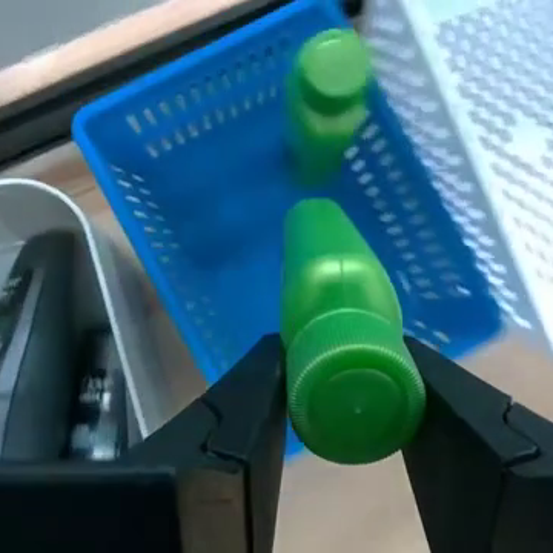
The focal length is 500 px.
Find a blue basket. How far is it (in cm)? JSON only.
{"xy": [180, 135], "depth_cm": 23.0}
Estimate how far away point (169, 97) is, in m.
0.201
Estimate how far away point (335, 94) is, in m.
0.153
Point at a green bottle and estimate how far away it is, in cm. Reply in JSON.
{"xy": [331, 74], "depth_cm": 15.2}
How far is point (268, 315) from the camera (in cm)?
24.5
